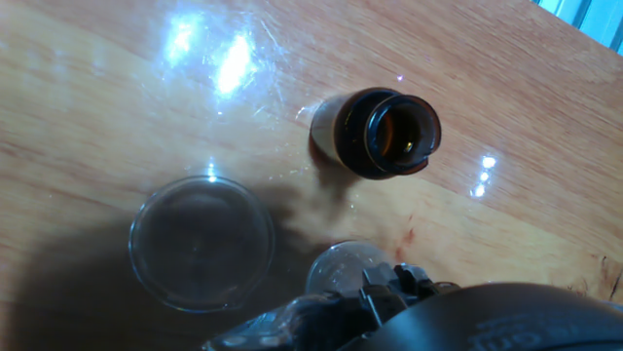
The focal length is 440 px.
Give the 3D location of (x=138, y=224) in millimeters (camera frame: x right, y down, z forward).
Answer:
(-122, 31, 302)

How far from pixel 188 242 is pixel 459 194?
8.47 inches

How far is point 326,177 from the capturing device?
0.330 m

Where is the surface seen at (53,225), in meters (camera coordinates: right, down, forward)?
(-0.173, 0.031, 0.290)

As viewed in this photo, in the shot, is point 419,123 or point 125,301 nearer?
point 419,123

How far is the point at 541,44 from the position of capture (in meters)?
0.361

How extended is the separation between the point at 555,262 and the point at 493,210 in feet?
0.269

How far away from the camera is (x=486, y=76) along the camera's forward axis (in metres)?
0.352

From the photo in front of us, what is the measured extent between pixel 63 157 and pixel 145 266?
0.089 metres

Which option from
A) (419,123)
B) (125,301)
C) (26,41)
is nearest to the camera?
(419,123)

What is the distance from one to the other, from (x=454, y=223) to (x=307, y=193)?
0.127m

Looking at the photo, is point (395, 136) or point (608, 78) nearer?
point (395, 136)

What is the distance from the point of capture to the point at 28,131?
279 mm

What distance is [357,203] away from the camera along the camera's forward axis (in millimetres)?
339

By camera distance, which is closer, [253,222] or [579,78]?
[253,222]

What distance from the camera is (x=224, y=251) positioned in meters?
0.319

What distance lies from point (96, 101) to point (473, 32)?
27.8 cm

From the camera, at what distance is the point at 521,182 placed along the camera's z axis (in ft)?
1.221

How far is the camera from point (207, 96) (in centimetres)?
30.3

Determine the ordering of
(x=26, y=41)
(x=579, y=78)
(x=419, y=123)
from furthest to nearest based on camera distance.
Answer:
1. (x=579, y=78)
2. (x=26, y=41)
3. (x=419, y=123)

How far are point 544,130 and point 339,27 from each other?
0.195 metres

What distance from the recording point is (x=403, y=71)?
33.5cm

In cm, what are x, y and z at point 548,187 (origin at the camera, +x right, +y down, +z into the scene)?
(19.7, 0.8, 37.9)
